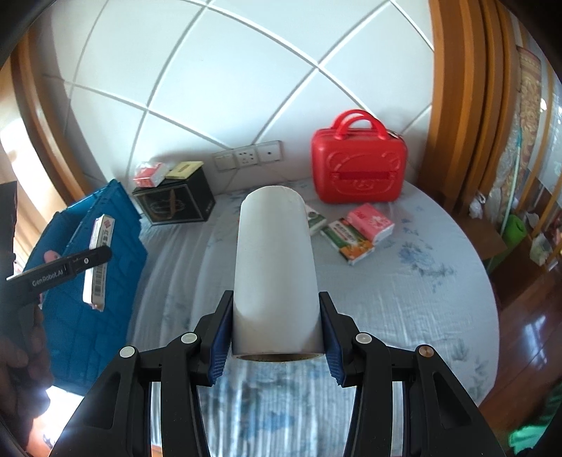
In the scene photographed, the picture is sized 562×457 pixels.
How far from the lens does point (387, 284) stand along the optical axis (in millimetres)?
477

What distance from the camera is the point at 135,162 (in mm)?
702

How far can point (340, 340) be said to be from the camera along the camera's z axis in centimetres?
7.5

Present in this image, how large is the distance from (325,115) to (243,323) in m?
0.739

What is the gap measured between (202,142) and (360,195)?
22.41 inches

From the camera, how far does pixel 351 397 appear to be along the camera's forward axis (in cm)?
32.7

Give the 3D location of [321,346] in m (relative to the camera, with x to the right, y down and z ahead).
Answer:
(0.021, 0.048, 0.090)

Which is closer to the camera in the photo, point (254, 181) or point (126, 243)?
point (126, 243)

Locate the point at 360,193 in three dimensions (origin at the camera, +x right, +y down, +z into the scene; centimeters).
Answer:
(25.9, -14.7, 62.5)

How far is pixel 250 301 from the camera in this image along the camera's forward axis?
3.76 inches

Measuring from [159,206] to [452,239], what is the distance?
3.273 ft

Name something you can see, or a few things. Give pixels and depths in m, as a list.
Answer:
- white roll [275, 271]: 0.099 m

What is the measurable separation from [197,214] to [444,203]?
1.031 metres

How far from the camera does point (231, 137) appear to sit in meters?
0.687

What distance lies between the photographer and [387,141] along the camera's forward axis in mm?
504

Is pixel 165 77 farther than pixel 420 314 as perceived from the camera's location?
Yes

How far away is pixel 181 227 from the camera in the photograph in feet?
2.436

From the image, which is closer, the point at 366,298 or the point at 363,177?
the point at 366,298
